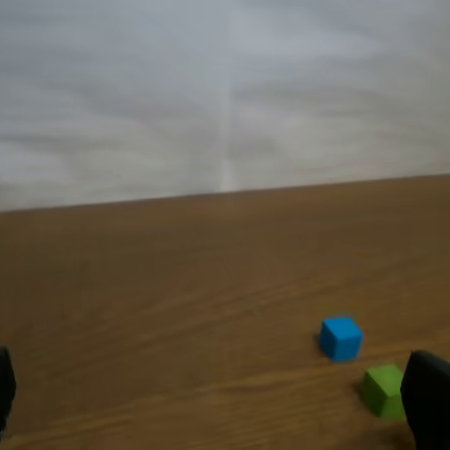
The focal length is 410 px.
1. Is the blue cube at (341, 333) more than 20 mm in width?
Yes.
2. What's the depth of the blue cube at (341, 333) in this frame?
The blue cube at (341, 333) sits 357 mm from the camera.
